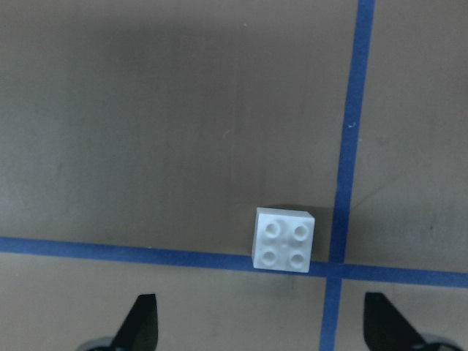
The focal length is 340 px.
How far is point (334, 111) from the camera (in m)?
0.203
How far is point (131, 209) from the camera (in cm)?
20.7
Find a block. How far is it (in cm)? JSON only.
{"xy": [283, 237], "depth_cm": 19.3}
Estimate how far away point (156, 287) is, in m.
0.211
